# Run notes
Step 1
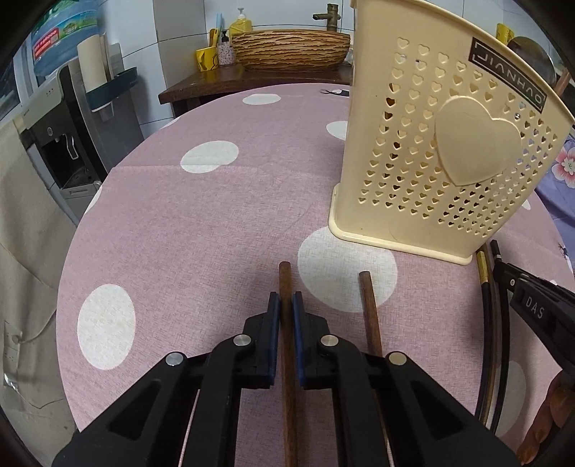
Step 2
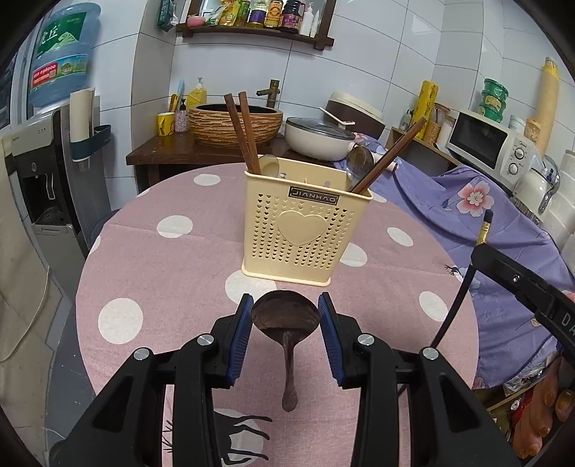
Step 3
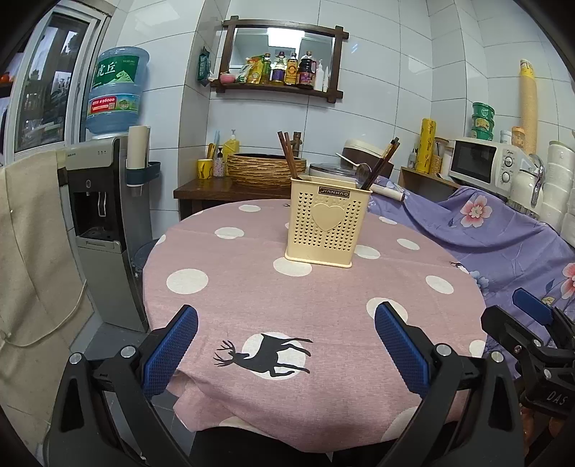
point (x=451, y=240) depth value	70.3 centimeters
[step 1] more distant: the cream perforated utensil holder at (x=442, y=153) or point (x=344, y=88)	point (x=344, y=88)
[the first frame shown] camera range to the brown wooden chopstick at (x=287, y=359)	10.9 centimeters
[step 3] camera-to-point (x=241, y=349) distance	22.9 centimeters
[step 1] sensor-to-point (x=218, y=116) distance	29.7 centimeters
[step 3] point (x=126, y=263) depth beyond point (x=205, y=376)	57.8 centimeters
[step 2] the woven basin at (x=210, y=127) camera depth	66.2 centimeters
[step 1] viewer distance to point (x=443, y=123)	7.0 centimeters
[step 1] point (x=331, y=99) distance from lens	34.3 centimeters
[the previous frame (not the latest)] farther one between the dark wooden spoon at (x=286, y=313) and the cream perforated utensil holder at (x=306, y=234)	the cream perforated utensil holder
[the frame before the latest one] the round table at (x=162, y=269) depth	28.9 centimeters
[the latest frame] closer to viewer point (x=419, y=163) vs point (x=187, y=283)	point (x=187, y=283)
